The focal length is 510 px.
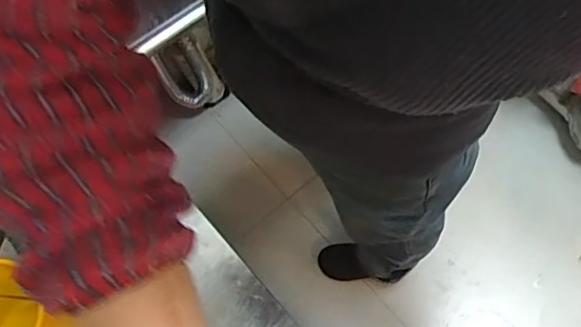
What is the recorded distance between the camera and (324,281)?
4.523ft

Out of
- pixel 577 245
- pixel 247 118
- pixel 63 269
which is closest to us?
pixel 63 269

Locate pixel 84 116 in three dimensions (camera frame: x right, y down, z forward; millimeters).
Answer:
(-101, -22, 294)

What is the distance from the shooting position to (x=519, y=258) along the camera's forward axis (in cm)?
128.5

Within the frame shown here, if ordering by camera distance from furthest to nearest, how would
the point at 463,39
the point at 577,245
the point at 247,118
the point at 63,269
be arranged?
the point at 247,118 > the point at 577,245 > the point at 63,269 > the point at 463,39

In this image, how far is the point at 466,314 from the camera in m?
1.245

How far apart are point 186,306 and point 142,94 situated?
12.2 centimetres

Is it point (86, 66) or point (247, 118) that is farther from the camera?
point (247, 118)

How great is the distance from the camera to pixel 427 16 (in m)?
0.245

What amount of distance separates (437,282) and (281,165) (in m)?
0.548

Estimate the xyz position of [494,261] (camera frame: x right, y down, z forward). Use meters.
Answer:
(0.552, 0.262, 1.293)

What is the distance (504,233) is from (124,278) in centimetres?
124.2

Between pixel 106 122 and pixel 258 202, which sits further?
pixel 258 202

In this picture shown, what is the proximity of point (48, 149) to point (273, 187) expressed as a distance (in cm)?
119.5

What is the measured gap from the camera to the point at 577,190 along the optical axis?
4.351 ft

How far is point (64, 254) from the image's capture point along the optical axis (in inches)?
10.98

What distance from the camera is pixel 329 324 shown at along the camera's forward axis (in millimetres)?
1321

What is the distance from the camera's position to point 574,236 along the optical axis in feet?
4.200

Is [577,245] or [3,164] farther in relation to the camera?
[577,245]

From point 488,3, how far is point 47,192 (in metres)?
0.228

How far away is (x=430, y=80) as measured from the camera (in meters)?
0.270

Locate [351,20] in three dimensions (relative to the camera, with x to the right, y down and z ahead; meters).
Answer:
(0.033, -0.073, 0.272)

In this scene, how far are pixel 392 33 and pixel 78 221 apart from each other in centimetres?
18.3
